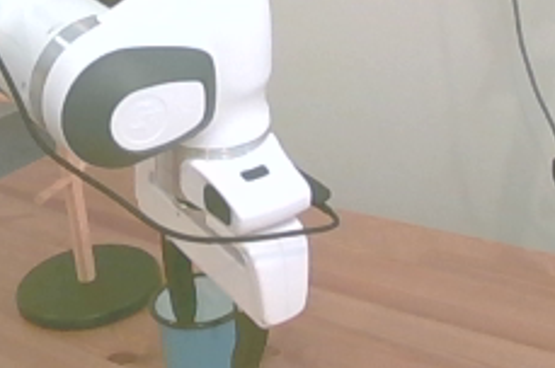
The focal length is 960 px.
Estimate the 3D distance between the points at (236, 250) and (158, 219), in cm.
11.5
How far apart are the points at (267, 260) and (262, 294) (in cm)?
2.6
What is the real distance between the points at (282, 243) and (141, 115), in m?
0.144
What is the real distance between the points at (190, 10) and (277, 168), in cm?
13.8
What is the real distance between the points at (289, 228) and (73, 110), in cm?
18.3
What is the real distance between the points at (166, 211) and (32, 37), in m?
0.211
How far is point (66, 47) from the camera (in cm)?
61.5
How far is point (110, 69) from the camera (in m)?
0.593
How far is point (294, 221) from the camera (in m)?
0.676
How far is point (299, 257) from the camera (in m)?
0.671
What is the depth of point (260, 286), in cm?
66.3
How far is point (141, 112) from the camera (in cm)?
60.4
